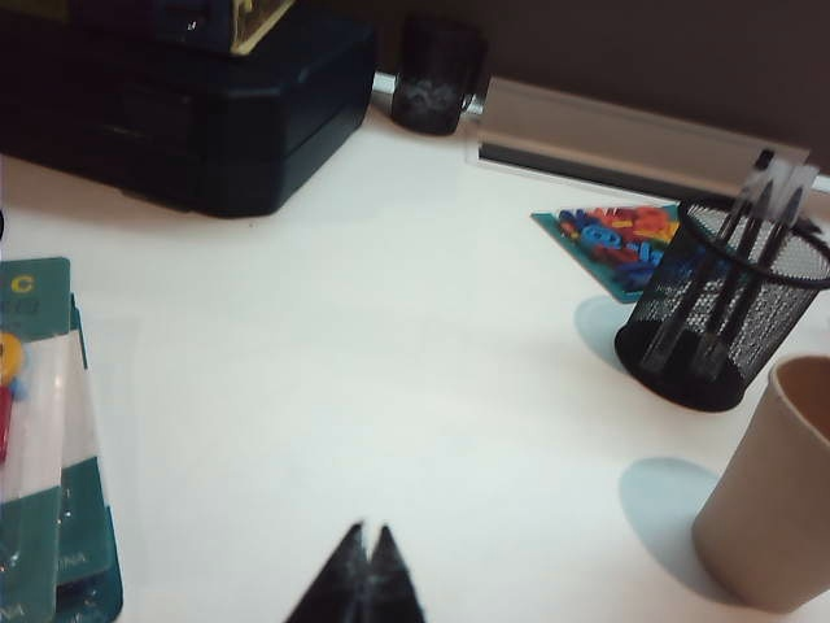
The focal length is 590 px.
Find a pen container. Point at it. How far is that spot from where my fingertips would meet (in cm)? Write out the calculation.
Where the fingertips would meet: at (368, 549), depth ≈ 9.5 cm
Pen container: at (713, 314), depth ≈ 32.1 cm
Forward = object depth - fingertip depth = 32.1 - 9.5 = 22.6 cm
Right of the fingertips ≈ 16.5 cm
Down from the fingertips ≈ -3.7 cm
Distance = √(forward² + right² + down²) = √(22.6² + 16.5² + (-3.7)²) = 28.2 cm
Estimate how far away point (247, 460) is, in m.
0.261
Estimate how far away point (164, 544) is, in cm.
22.5
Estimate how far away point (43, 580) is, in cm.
17.8
